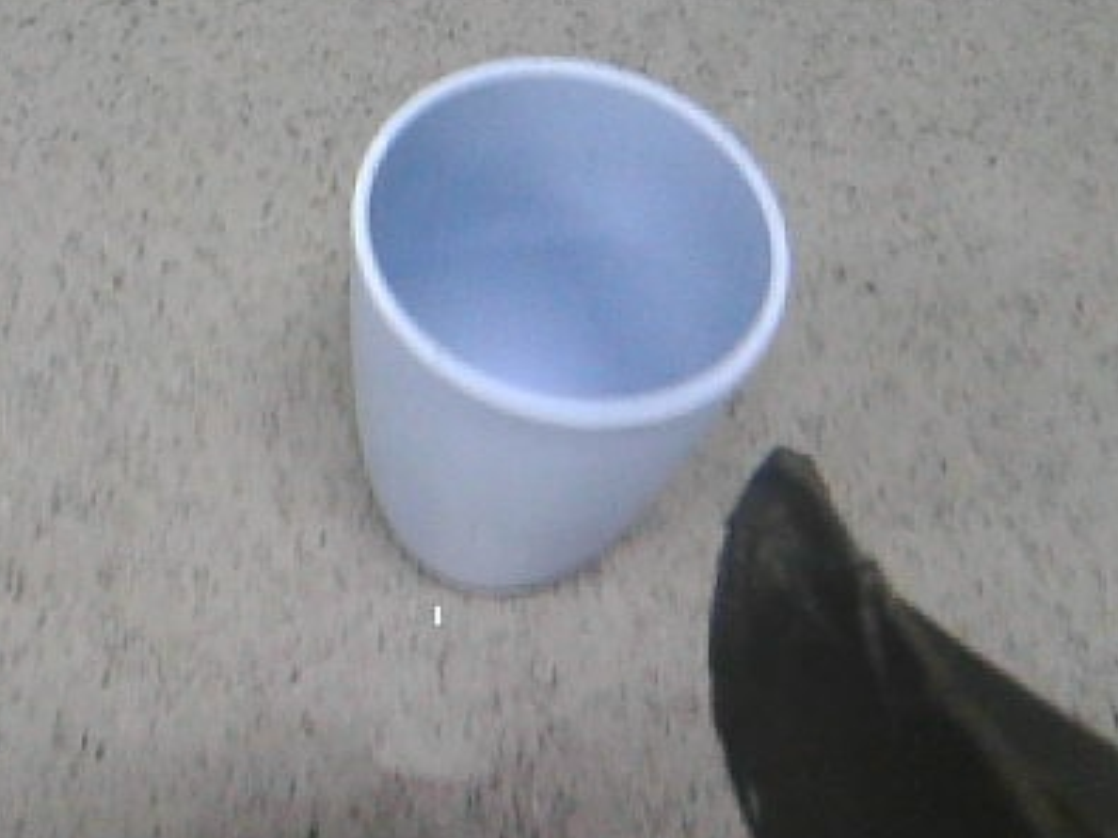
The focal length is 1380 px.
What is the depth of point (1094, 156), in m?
0.410
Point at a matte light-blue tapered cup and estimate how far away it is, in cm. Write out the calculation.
Location: (571, 238)
Edge pixels: (570, 60), (570, 571)
Size in pixels = 571 − 60 = 511 px
Physical size ≈ 10.7 cm
Depth = focal length × physical size ÷ size in pixels = 1380 × 10.7 ÷ 511 = 28.9 cm
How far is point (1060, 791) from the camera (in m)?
0.076
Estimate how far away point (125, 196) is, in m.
0.378
